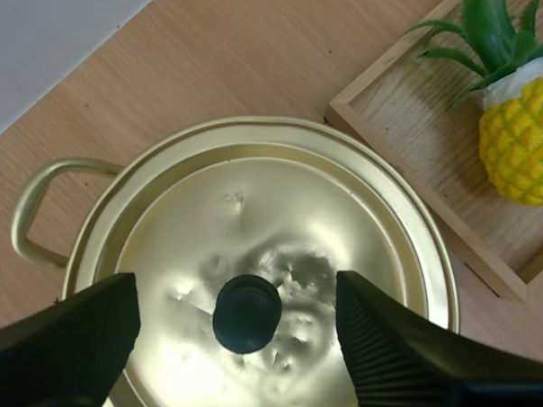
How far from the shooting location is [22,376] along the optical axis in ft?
0.211

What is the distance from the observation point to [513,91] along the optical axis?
0.568 ft

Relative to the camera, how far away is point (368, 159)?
156mm

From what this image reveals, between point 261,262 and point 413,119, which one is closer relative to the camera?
point 261,262

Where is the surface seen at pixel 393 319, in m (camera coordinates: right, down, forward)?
(0.027, 0.026, 0.077)

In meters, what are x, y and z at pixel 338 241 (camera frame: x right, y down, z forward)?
(0.029, 0.017, 0.154)

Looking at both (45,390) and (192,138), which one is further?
(192,138)

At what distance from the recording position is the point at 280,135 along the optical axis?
159 millimetres

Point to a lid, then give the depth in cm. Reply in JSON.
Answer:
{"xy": [276, 208], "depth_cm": 15.8}

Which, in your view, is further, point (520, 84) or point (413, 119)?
point (413, 119)

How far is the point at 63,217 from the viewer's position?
0.774 ft

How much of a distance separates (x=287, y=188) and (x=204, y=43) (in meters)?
0.145

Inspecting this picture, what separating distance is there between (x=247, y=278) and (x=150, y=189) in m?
0.061

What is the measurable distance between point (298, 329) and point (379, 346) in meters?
0.073

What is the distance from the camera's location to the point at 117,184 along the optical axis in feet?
0.522

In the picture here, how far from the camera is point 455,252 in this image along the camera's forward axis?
0.220 metres

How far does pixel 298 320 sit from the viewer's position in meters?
0.148
